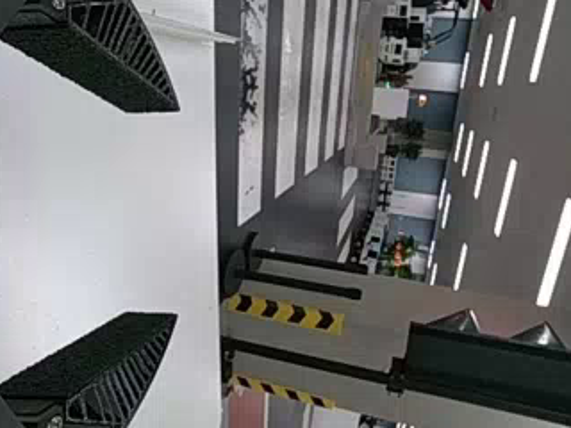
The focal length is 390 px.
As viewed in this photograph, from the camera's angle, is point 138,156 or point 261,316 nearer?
point 138,156

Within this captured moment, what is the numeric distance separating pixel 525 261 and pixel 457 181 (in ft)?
22.565

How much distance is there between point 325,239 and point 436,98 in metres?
9.647

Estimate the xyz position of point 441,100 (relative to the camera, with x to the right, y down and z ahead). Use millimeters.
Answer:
(5509, -4002, 13180)

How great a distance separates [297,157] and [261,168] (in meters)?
0.963

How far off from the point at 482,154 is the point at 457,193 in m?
2.578

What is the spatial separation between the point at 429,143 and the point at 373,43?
24.976 ft

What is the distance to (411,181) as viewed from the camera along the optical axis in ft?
46.198

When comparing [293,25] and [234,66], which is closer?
[234,66]

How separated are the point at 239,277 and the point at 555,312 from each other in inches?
90.60

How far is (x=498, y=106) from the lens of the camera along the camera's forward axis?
23.905 feet

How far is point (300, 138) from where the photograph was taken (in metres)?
3.800

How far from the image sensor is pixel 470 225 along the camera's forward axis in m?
8.265

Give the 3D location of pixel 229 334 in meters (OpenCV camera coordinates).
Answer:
(-0.392, 0.858, 2.793)

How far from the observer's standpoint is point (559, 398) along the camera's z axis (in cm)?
147.1

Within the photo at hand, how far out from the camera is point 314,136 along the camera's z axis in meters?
4.365

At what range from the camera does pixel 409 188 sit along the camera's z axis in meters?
14.159

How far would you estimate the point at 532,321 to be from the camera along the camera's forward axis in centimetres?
255.5

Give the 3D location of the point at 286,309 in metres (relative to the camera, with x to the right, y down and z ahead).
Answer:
(0.012, 0.631, 2.569)

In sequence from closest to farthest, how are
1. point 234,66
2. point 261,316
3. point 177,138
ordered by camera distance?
point 177,138 → point 234,66 → point 261,316

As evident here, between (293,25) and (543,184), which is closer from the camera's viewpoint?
(293,25)

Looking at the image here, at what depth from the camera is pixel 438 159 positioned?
13.624 metres

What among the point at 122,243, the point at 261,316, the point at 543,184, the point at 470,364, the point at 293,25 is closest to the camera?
the point at 122,243
